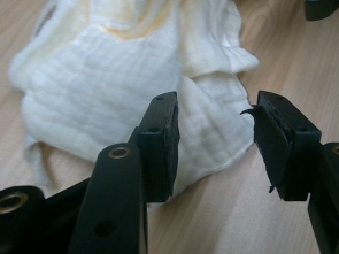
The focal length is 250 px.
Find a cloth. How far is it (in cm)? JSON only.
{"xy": [129, 76], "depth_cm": 12.7}
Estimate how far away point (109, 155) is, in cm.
7.2
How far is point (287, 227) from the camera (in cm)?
13.6
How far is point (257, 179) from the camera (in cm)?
14.4
